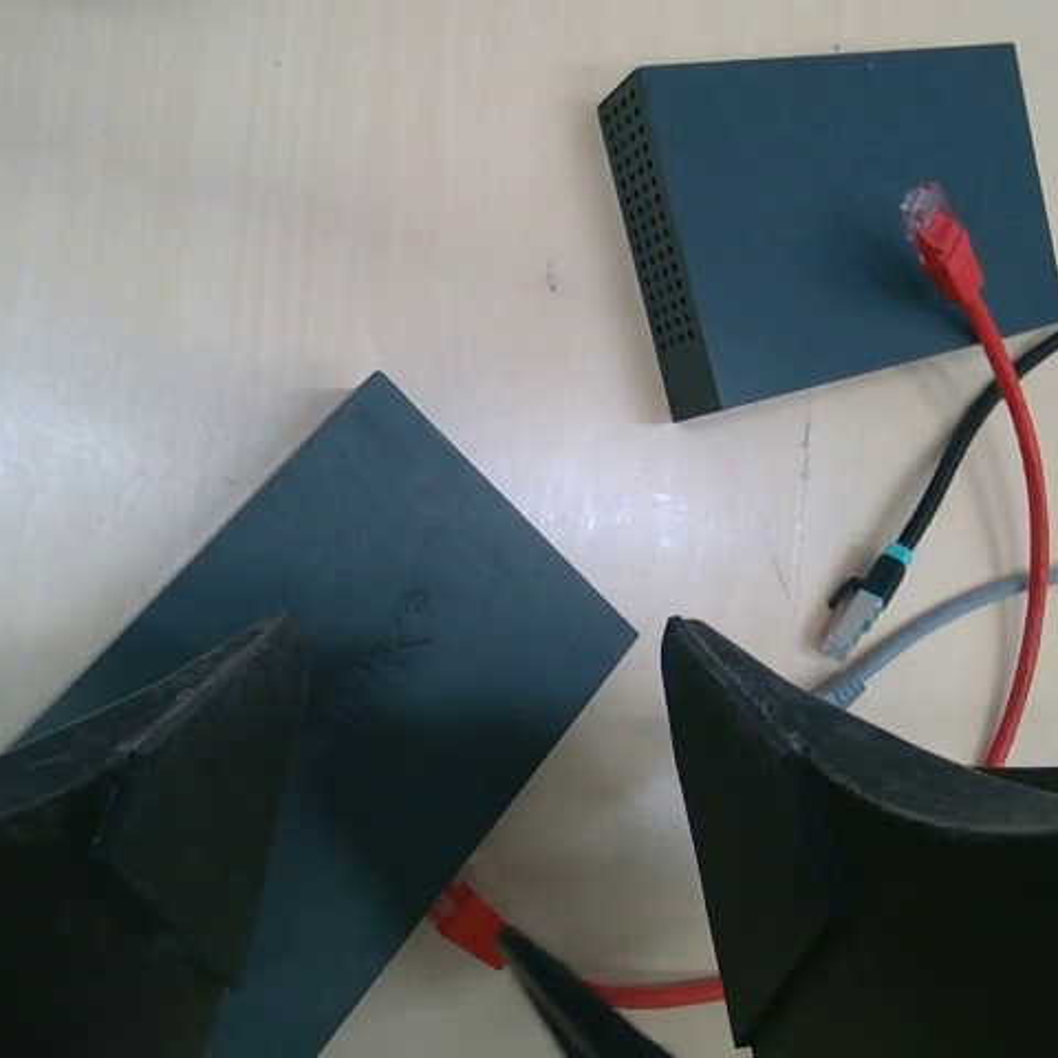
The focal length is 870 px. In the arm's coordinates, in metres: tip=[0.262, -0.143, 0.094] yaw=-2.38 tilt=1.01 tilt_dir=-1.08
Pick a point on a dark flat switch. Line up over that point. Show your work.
Dark flat switch: pixel (371, 673)
Going straight down, the gripper lands at: (394, 626)
Gap right in the image: about -0.005 m
Gap up in the image: about -0.011 m
Image right, in the arm's axes = (cos(yaw), sin(yaw)) = (cos(-2.38), sin(-2.38)) = (-0.724, -0.690)
Image up, in the arm's axes = (-sin(yaw), cos(yaw)) = (0.690, -0.724)
Move = gap right * image right + gap up * image up = -0.005 * (-0.724, -0.690) + (-0.011) * (0.690, -0.724) = (-0.004, 0.011) m
Target = tip + move = (0.262, -0.143) + (-0.004, 0.011) = (0.258, -0.132) m
Distance to move = sqrt((-0.004)^2 + 0.011^2) = 0.012 m
Already lined up (within 0.02 m)? 0.012 < 0.02, so yes
